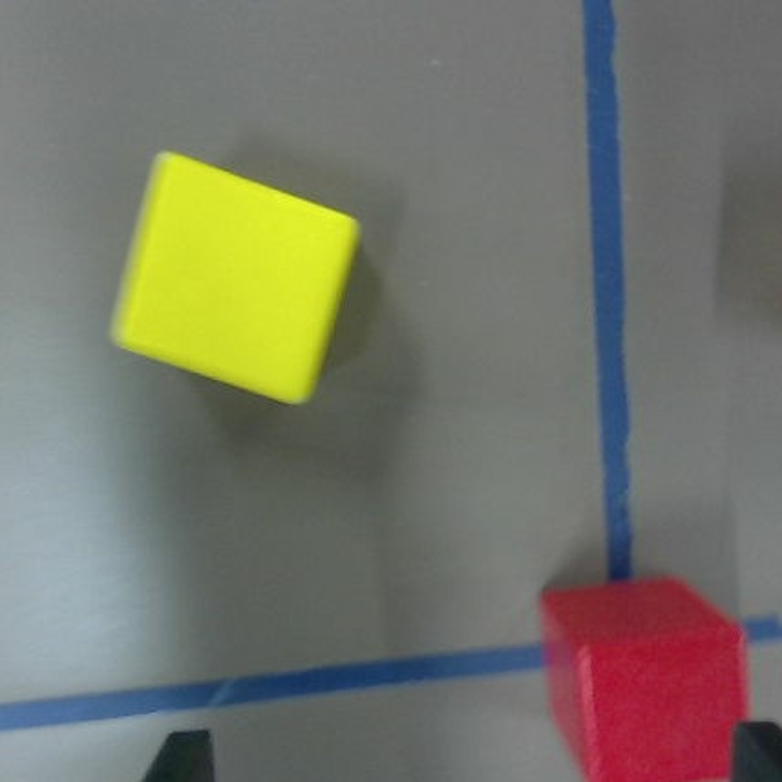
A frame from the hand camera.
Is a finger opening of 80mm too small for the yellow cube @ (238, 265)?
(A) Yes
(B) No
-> (B)
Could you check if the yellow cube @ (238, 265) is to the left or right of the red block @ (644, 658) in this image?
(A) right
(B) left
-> (B)
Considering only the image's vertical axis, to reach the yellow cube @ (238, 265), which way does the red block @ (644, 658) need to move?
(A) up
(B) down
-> (A)
